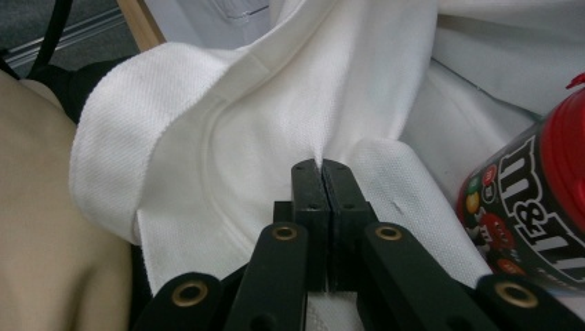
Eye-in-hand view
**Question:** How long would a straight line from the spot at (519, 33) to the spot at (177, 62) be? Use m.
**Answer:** 0.165

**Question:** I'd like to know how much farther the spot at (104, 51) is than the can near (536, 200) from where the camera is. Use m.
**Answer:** 0.970

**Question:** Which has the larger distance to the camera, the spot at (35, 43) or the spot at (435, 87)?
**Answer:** spot at (35, 43)

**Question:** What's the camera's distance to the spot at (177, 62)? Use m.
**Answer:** 0.096

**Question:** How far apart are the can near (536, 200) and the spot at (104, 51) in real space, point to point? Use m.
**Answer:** 1.294

